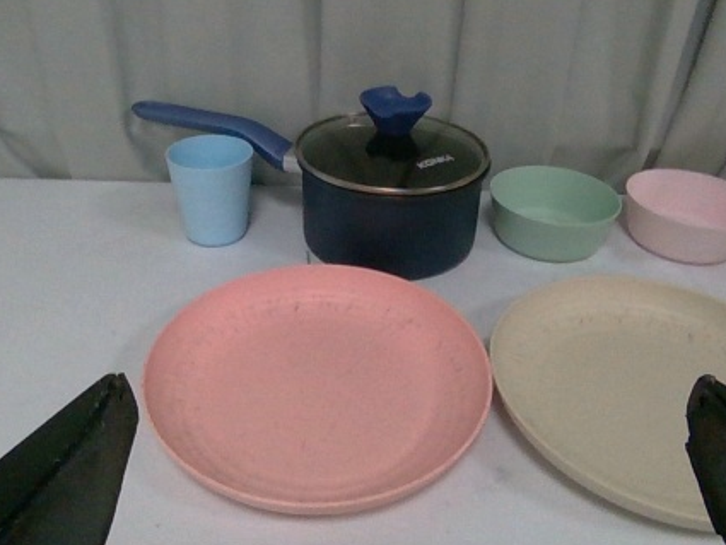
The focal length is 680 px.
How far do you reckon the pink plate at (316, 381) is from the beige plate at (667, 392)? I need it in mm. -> 239 millimetres
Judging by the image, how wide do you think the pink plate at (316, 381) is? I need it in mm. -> 219 millimetres
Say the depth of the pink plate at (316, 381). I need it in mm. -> 467 millimetres
